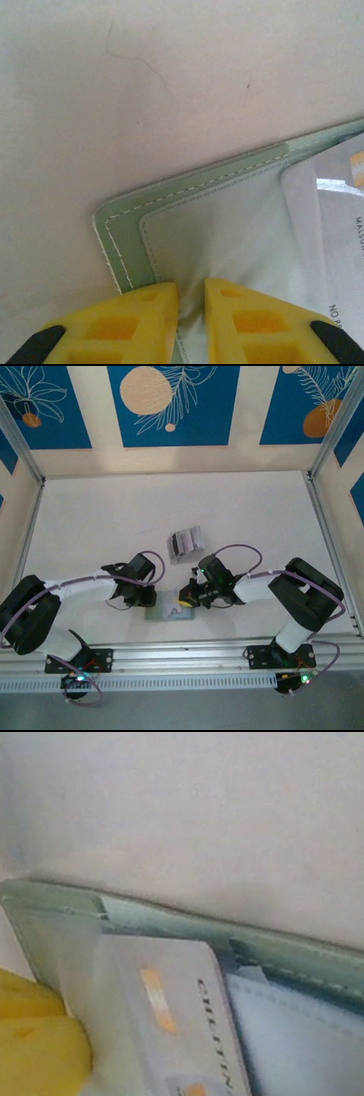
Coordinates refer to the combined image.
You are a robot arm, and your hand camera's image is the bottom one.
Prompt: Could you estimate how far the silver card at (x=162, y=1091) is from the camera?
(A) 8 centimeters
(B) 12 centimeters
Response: (B) 12 centimeters

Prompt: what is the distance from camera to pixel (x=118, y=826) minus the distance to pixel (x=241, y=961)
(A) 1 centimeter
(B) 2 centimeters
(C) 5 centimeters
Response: (B) 2 centimeters

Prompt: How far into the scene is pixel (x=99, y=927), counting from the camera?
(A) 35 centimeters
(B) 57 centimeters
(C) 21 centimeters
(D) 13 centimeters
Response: (D) 13 centimeters

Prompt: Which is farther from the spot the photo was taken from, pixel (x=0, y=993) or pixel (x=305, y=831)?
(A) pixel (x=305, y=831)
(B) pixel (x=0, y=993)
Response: (B) pixel (x=0, y=993)

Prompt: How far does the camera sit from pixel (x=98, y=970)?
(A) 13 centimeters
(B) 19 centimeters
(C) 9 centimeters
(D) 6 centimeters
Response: (A) 13 centimeters

